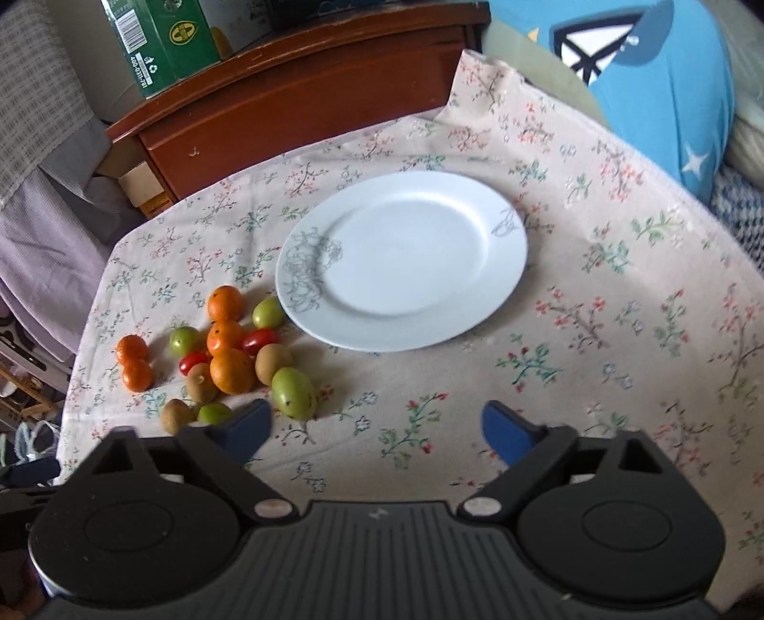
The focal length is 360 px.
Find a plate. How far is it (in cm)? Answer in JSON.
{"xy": [406, 256], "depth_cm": 28.4}
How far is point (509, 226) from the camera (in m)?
0.265
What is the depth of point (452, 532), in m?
0.051
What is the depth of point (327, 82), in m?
0.352
